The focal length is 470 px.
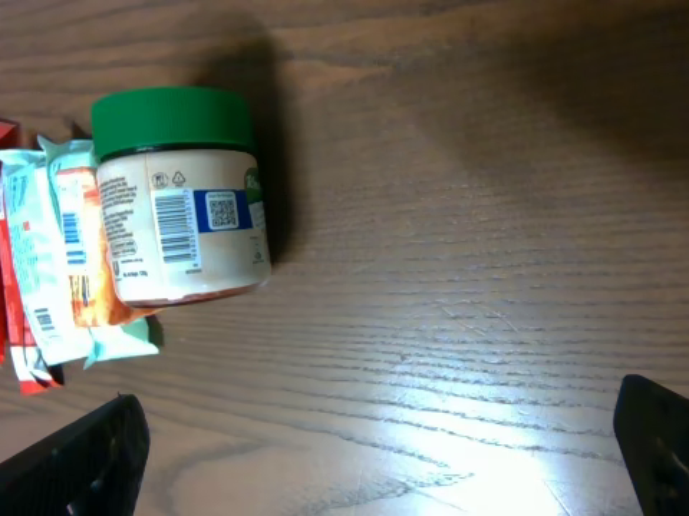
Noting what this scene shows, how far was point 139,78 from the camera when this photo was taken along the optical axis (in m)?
0.26

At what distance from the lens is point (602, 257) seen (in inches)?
6.90

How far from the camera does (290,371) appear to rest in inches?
9.49

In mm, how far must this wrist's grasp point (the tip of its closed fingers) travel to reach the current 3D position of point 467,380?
121

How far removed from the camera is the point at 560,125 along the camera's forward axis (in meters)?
0.18

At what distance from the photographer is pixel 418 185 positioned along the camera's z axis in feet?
0.66

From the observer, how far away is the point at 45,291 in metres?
0.27

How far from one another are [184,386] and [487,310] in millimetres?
179

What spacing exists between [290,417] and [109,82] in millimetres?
212

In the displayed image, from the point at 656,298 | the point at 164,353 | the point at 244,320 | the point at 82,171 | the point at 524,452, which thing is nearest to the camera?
the point at 656,298

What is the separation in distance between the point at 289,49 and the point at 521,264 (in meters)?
0.14

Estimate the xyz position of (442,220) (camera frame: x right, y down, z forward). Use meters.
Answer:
(0.043, -0.016, 0.199)

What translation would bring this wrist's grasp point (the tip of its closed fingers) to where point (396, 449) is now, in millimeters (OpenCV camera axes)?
(20, 57, 126)

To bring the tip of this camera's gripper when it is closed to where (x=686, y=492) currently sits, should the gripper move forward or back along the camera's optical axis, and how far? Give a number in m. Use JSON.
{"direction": "back", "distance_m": 0.017}

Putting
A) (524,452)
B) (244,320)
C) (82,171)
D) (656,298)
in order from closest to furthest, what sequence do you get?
(656,298), (524,452), (82,171), (244,320)

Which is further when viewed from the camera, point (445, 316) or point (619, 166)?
point (445, 316)

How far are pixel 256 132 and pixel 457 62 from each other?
10.2cm

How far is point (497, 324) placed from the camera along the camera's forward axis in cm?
19.5

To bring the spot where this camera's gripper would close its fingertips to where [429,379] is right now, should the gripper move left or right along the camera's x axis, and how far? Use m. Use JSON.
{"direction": "right", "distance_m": 0.034}

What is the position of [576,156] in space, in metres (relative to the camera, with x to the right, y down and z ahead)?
(0.090, -0.039, 0.175)

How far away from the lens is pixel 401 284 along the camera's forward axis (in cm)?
21.1

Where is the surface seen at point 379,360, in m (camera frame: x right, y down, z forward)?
(0.017, 0.048, 0.220)

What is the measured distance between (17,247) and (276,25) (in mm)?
193

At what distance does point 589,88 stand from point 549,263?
69mm

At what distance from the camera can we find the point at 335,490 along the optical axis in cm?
23.8

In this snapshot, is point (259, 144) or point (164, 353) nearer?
point (259, 144)
